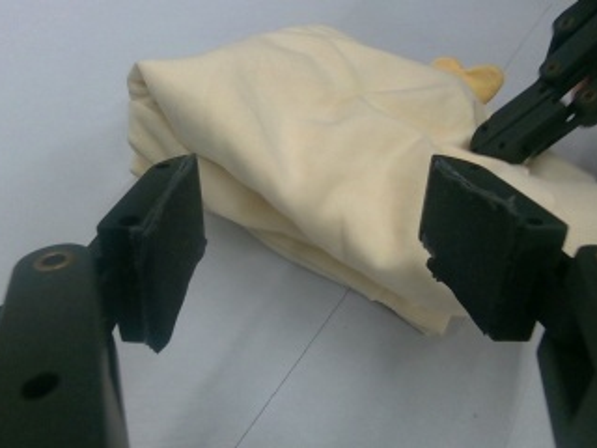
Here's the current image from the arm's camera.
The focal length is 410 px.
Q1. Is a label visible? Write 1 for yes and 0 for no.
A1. 0

Q2. Where in the image do you see the folded layers, and how far from the camera (in cm)?
A2. [310, 131], 17 centimeters

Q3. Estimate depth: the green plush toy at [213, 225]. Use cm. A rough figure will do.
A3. No green plush toy in this image

Q4. what is distance of the point at [230, 267] to the camera
Use cm. A rough figure will do.
A4. Approximately 19 centimeters

